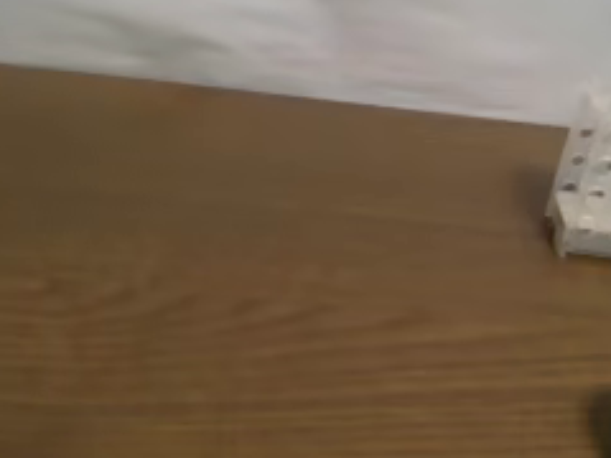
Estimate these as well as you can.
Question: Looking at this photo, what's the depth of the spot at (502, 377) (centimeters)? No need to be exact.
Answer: 38 cm, roughly.

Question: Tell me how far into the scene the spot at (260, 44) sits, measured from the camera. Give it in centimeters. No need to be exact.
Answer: About 61 cm.

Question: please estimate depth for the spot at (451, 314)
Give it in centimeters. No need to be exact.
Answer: It's roughly 42 cm from the lens.

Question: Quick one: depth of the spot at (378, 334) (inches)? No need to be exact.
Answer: It's about 16 in away.

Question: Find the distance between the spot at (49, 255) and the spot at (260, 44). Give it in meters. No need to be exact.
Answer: 0.26 m

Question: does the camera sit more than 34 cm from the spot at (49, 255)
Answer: Yes

